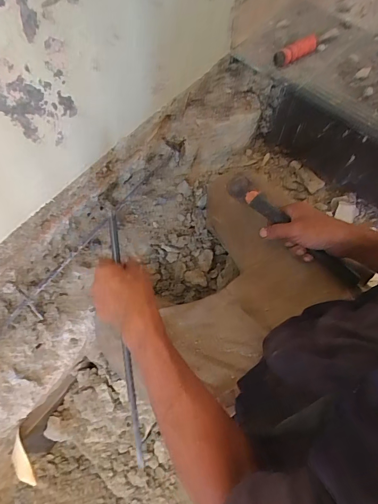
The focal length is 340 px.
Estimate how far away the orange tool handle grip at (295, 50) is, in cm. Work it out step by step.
Opposite edges: (273, 62), (317, 40)
Actual size ≈ 11.4 cm
Apparent size = √((317 - 273)² + (62 - 40)²) = 49 px
Distance = focal length · actual size / apparent size = 340 · 11.4 / 49 = 79.1 cm
